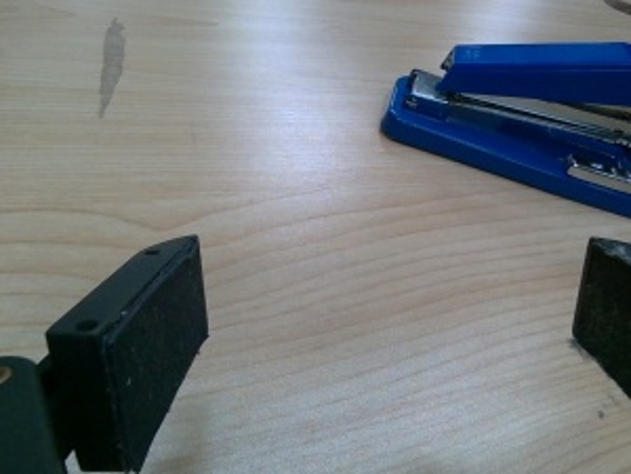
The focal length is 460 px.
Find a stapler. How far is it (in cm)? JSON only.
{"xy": [545, 121], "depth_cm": 20.6}
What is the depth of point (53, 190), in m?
0.15
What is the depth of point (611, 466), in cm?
12.6
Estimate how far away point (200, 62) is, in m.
0.23
